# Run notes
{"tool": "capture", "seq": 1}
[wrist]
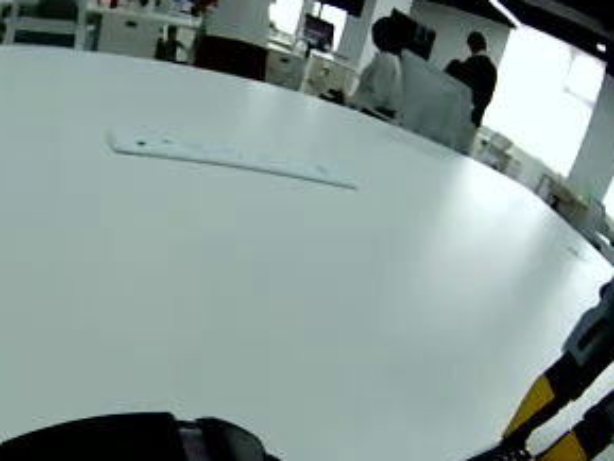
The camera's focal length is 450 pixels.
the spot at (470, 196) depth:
0.840 m
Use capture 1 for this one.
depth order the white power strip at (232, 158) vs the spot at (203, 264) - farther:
The white power strip at (232, 158)
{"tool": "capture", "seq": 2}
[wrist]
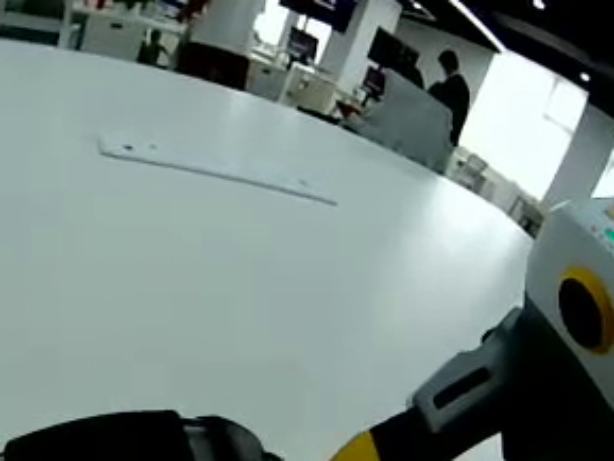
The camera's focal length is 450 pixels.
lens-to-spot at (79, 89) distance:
0.549 m
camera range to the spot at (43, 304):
0.192 m
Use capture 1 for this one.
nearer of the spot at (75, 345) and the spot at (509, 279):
The spot at (75, 345)
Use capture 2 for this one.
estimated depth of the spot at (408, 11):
6.777 m
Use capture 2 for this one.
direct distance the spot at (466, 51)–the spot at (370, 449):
7.259 m
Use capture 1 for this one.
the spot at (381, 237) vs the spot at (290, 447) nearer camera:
The spot at (290, 447)
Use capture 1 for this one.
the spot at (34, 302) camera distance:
0.190 m
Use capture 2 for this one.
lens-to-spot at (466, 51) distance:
6.343 m
